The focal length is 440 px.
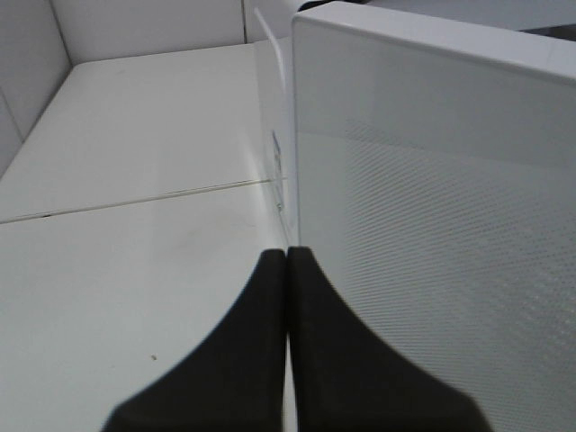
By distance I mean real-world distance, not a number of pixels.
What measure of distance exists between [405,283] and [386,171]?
2.68 inches

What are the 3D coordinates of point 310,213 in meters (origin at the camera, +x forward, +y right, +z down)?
(0.305, 0.017, 0.012)

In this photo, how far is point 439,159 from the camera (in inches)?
7.90

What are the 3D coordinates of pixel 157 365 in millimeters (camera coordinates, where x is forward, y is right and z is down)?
(357, -102, 135)

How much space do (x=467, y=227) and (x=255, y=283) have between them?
13.8 cm

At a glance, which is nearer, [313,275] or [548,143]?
[313,275]

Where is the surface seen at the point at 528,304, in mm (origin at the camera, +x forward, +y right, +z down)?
(193, 104, 47)

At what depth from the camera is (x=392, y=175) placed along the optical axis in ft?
0.748

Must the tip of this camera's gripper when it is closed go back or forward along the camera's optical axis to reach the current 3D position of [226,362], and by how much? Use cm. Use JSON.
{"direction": "back", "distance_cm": 5.1}

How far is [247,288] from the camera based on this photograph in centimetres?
9.6

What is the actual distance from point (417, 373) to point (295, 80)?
216 millimetres

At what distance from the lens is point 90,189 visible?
0.581 meters

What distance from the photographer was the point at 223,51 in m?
1.052

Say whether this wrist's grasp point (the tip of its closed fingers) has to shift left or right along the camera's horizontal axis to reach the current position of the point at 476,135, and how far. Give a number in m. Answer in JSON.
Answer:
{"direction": "right", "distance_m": 0.077}

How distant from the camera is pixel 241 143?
26.14 inches

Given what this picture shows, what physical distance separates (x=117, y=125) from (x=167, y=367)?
498 mm

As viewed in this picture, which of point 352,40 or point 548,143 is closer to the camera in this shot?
point 548,143

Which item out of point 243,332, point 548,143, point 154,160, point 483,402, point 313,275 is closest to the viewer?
point 243,332

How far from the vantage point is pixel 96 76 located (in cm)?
95.8

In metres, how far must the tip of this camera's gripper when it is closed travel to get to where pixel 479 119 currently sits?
0.114

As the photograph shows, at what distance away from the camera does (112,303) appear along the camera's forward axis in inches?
16.40

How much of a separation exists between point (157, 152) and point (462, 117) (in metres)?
0.541

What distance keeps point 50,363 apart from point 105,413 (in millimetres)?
76

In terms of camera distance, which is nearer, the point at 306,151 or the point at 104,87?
the point at 306,151

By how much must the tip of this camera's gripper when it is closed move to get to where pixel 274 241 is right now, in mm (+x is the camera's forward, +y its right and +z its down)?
(357, -13, 17)

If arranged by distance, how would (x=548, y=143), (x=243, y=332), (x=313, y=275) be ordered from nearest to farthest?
1. (x=243, y=332)
2. (x=313, y=275)
3. (x=548, y=143)

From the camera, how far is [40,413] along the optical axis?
1.078ft
